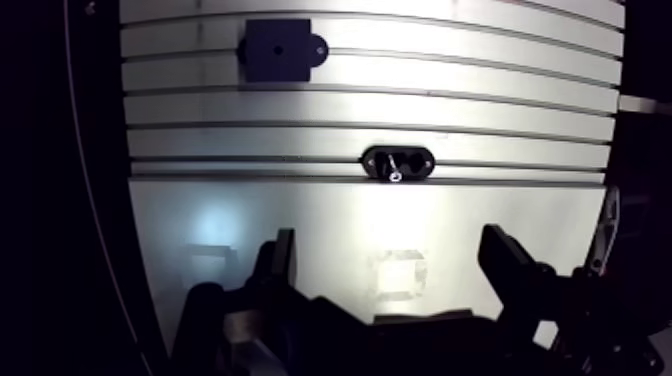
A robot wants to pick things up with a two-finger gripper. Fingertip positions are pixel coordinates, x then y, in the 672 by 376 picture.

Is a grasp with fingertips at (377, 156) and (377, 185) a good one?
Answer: No

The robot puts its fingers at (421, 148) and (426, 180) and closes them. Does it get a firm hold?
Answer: No

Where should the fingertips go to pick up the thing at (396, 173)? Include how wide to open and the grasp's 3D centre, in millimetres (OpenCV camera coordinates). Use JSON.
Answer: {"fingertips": [[403, 154], [404, 183]], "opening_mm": 42, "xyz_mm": [112, -31, 517]}

